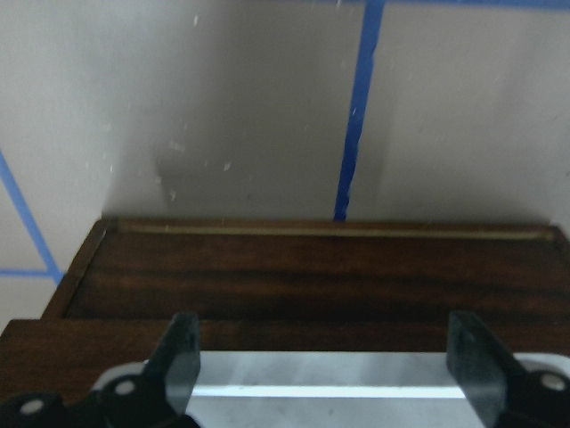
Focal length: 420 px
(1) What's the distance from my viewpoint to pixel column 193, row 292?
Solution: 26.4 cm
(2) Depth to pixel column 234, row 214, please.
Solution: 31.3 cm
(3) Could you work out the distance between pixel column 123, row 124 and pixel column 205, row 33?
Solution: 8.1 cm
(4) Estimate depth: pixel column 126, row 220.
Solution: 31.5 cm
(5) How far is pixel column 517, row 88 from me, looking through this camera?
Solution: 24.6 cm
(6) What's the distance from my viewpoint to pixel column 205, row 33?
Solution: 22.6 cm
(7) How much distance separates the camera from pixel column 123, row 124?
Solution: 26.3 cm
